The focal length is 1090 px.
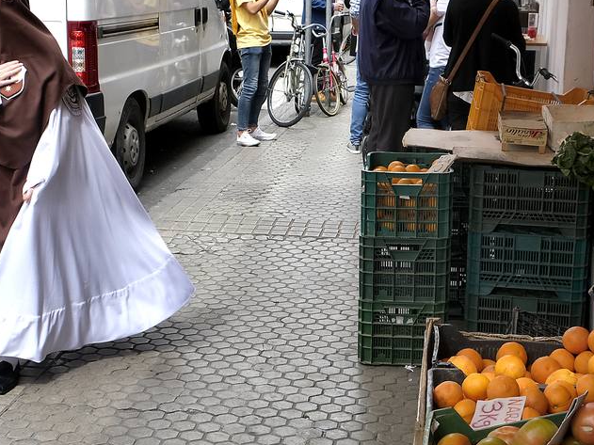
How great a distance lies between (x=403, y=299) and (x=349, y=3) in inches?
386

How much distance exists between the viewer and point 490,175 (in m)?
4.72

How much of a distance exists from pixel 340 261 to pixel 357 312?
3.74ft

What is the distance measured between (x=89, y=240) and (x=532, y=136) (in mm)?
2049

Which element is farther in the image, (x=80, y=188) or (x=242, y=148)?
(x=242, y=148)

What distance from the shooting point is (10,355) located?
4679 mm

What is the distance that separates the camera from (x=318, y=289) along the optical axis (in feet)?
20.7

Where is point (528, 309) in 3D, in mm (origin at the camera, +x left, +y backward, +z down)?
(-1007, -4797, 379)

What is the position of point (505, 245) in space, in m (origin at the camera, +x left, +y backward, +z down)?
(-0.90, -4.75, 0.10)

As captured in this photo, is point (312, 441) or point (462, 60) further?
point (462, 60)

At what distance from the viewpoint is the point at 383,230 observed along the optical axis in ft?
15.8

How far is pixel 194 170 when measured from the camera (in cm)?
1003

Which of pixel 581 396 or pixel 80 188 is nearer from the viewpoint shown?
pixel 581 396

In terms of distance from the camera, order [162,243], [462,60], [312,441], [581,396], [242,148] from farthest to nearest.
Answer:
[242,148]
[462,60]
[162,243]
[312,441]
[581,396]

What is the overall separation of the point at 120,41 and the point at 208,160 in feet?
8.32

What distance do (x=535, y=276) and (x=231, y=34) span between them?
8358mm

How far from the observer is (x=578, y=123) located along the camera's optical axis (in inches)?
192

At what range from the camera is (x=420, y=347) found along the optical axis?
502 centimetres

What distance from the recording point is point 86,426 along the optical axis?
4418mm

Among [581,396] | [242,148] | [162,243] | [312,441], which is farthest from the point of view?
[242,148]

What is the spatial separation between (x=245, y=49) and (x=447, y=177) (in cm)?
626

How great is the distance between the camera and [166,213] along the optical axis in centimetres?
829

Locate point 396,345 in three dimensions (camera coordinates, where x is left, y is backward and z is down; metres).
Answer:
(-0.46, -5.03, 0.56)
